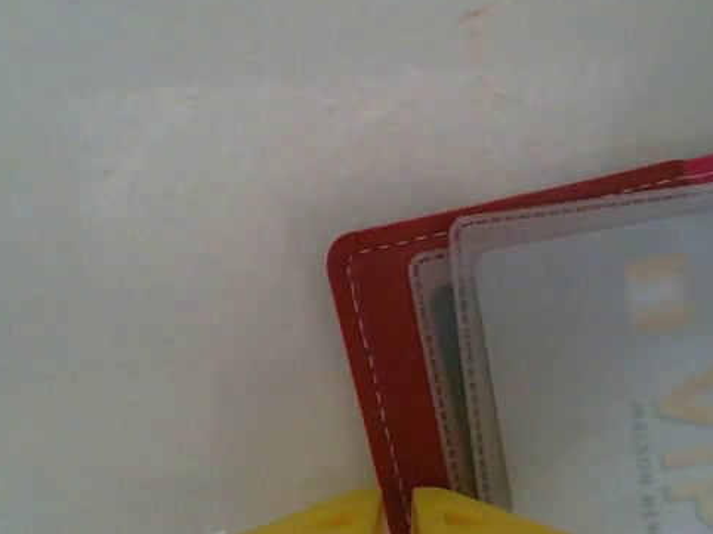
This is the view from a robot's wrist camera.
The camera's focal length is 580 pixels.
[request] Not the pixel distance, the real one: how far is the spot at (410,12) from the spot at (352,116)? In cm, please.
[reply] ~1.9 centimeters
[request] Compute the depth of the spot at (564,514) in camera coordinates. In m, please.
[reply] About 0.093 meters from the camera.
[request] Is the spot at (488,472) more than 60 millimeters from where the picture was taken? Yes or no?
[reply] Yes
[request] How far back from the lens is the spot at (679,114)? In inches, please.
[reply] Roughly 3.7 inches from the viewpoint.
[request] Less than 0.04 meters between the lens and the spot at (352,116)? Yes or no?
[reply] No
